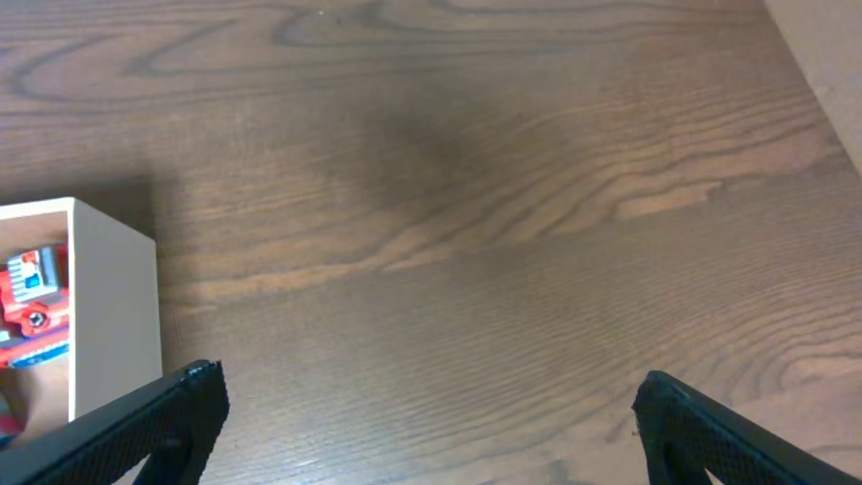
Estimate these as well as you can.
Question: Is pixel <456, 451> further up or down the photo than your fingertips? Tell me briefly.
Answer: Pixel <456, 451> is further down in the photo.

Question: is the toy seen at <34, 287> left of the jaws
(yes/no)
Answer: Yes

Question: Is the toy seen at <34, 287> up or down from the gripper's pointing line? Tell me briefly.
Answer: Move down.

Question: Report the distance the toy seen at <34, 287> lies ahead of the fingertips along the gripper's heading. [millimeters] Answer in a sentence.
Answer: The remaining forward travel before the fingers are even with the toy seen at <34, 287> is 159 millimeters.

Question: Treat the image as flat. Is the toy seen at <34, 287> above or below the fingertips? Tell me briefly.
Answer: In the image, the toy seen at <34, 287> is above the fingertips.

